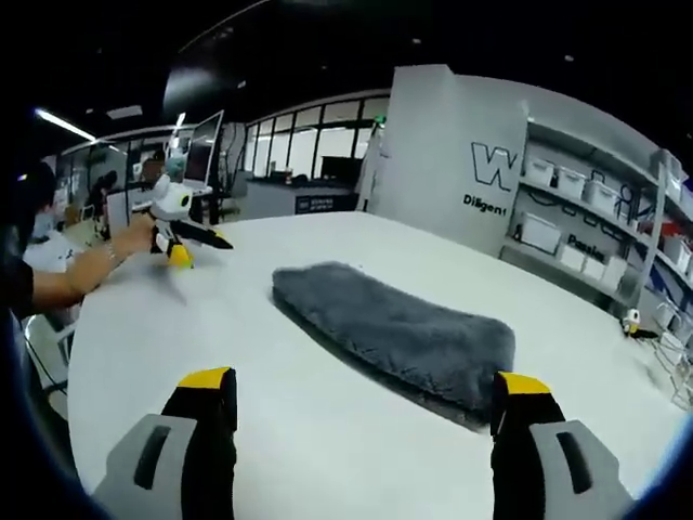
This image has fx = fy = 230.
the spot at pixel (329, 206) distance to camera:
2.55 meters.
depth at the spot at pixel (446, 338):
0.25 meters.
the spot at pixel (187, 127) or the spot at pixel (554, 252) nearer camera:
The spot at pixel (554, 252).
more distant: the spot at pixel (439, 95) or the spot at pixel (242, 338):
The spot at pixel (439, 95).
